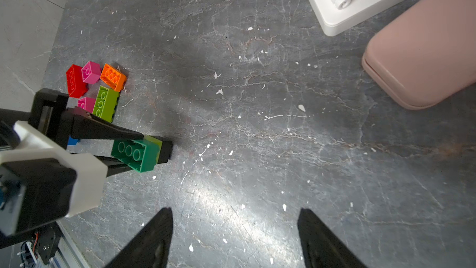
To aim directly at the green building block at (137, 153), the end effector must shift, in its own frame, down.
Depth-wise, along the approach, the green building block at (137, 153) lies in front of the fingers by 12.1cm.
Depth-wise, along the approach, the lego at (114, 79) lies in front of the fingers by 27.1cm.
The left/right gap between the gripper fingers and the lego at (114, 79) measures 24.2cm left.
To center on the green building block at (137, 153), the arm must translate left.
